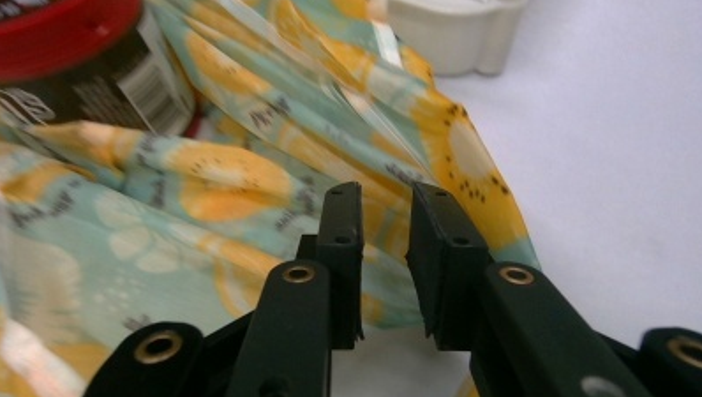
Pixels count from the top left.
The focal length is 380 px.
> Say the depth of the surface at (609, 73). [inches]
The camera is separated from the surface at (609, 73) by 7 in.
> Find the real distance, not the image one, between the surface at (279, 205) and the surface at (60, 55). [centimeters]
distance from the surface at (279, 205) to the surface at (60, 55) is roughly 8 cm
